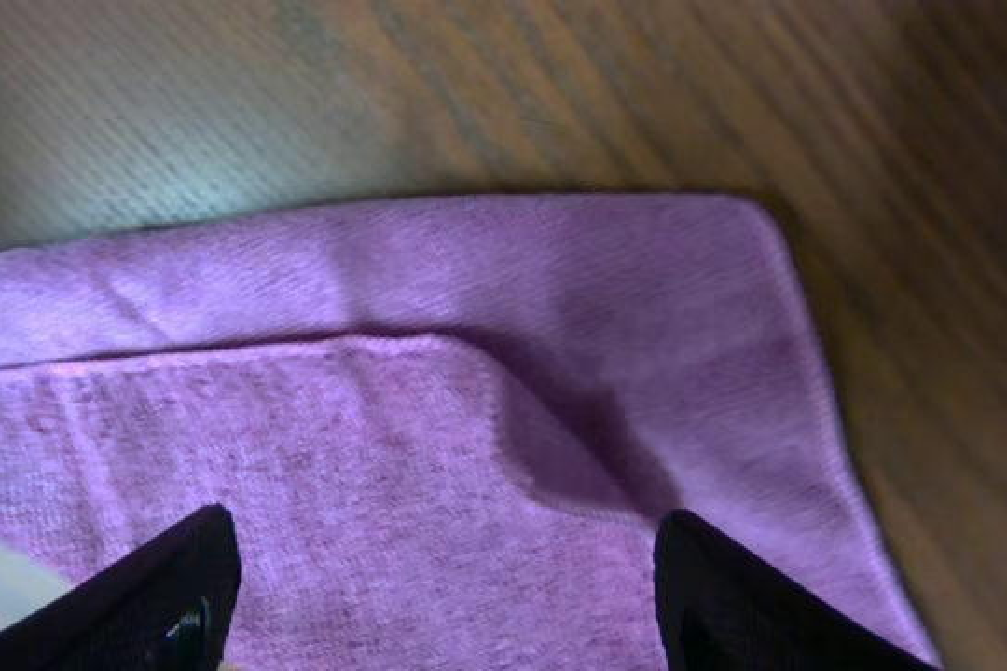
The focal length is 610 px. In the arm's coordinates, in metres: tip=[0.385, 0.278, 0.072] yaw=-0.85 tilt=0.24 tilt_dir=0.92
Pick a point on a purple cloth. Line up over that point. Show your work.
Purple cloth: at (452, 379)
Spot straight below the gripper: (454, 408)
Error right in the image ≈ -0.001 m
Error up in the image ≈ 0.008 m
Image right, in the arm's axes = (cos(yaw), sin(yaw)) = (cos(-0.85), sin(-0.85)) = (0.660, -0.751)
Image up, in the arm's axes = (-sin(yaw), cos(yaw)) = (0.751, 0.660)
Move = error right × image right + error up × image up = -0.001 × (0.660, -0.751) + 0.008 × (0.751, 0.660) = (0.005, 0.006) m
New position = tip + move = (0.385, 0.278) + (0.005, 0.006) = (0.390, 0.284) m
Length of the move = √(0.005² + 0.006²) = 0.008 m
Lined up before moving (within 0.02 m)? 0.008 < 0.02, so yes
